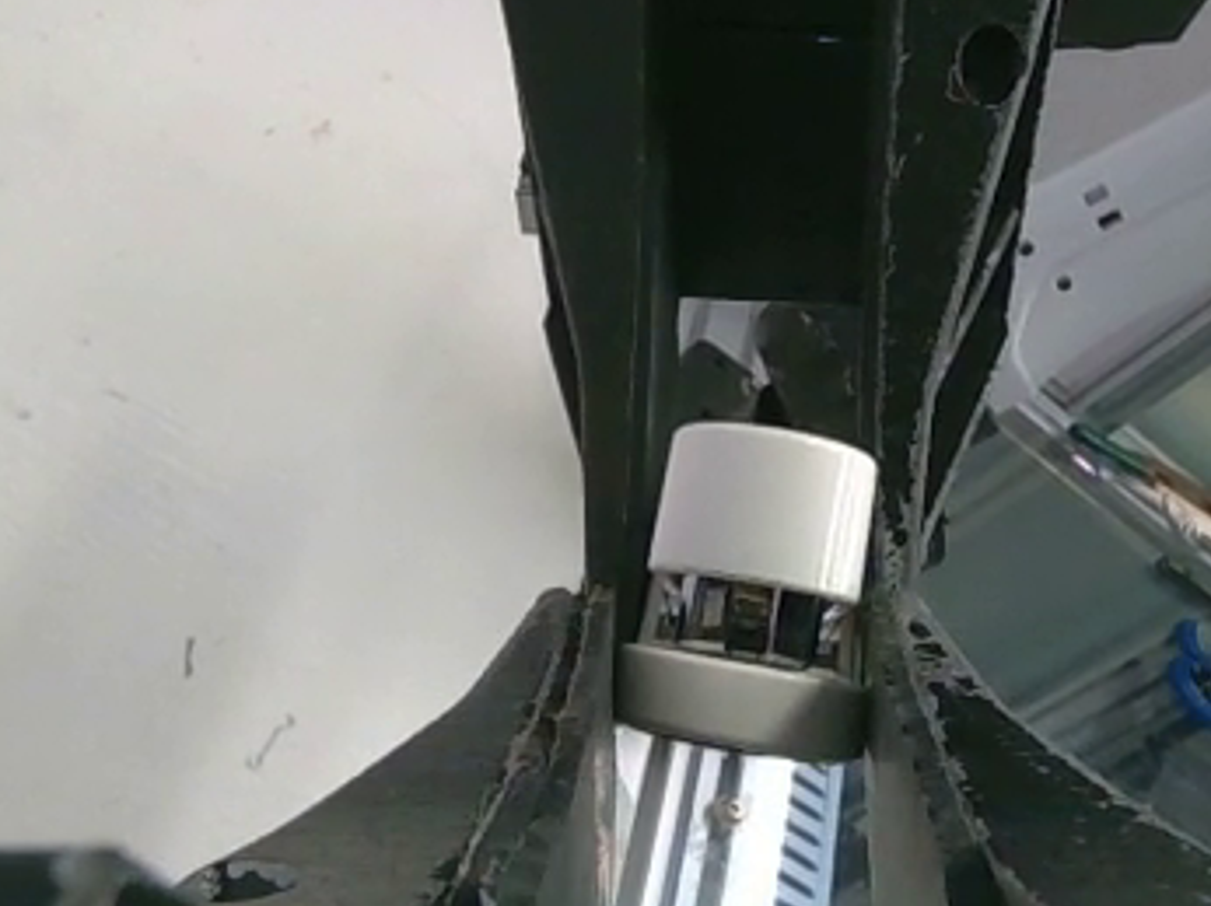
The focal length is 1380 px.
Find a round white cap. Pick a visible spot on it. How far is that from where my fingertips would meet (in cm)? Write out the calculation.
Where the fingertips would meet: pixel (751, 621), depth ≈ 14.9 cm
Round white cap: pixel (768, 508), depth ≈ 13.3 cm
Forward = object depth − fingertip depth = 13.3 − 14.9 = -1.6 cm
Right of the fingertips ≈ 0.2 cm
Down from the fingertips ≈ -1.3 cm
Total distance = √(forward² + right² + down²) = √((-1.6)² + 0.2² + (-1.3)²) = 2.1 cm
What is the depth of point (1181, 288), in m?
0.477
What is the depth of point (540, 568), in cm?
50.0
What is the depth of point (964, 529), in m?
0.872
